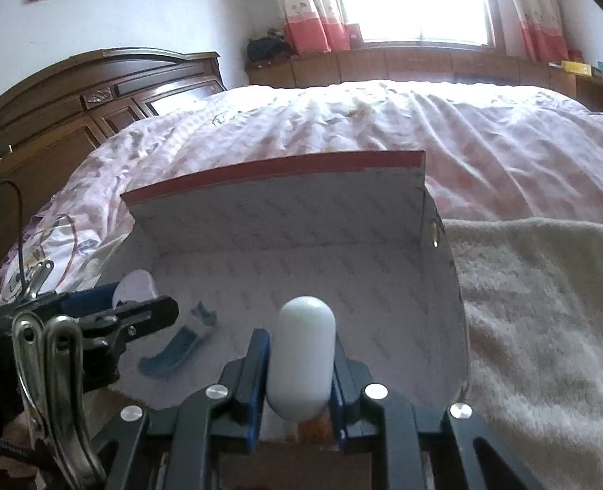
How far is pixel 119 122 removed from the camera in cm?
93.7

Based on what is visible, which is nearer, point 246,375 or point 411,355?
point 246,375

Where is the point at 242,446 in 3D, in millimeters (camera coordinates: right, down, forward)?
(-16, 54, 61)

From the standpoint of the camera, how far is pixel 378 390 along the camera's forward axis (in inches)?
2.96

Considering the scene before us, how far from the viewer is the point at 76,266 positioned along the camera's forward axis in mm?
389

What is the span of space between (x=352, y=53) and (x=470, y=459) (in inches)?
92.88

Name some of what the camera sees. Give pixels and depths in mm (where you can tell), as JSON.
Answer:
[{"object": "dark wooden headboard", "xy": [88, 103], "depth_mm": 833}, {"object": "cream fleece towel", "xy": [552, 319]}]

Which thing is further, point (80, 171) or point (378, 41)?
point (378, 41)

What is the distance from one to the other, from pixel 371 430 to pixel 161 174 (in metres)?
0.620

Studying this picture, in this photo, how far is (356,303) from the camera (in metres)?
0.196

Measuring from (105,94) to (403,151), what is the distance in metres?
1.359

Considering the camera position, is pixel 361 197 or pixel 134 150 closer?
pixel 361 197

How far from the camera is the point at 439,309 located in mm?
156

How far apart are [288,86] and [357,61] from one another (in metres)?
0.609

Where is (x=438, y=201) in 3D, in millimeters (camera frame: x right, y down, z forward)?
(138, -46, 258)

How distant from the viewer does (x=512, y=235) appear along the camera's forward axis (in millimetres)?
199

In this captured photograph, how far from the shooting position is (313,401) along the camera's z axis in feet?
0.246

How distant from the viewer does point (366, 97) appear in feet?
1.583
